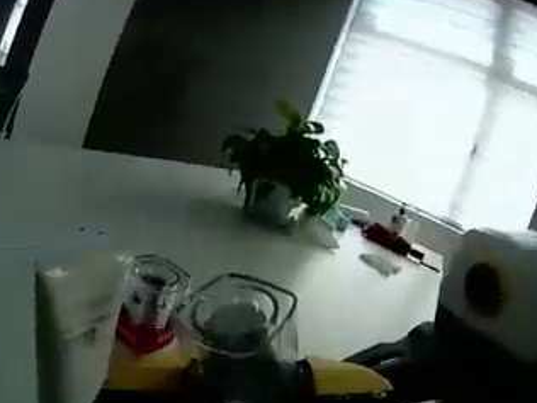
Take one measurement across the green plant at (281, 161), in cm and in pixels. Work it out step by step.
Real size ≈ 31.8 cm
Edge pixels: (259, 129), (317, 213)
Size in pixels = √((317 - 259)² + (213 - 129)²) = 102 px
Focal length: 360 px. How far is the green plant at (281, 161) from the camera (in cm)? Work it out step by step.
Depth = focal length · real size / size in pixels = 360 · 31.8 / 102 = 112.2 cm
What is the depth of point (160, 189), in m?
1.010
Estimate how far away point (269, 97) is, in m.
2.769
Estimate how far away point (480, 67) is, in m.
2.035
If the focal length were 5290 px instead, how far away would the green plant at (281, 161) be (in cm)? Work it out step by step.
Depth = focal length · real size / size in pixels = 5290 · 31.8 / 102 = 1649.2 cm
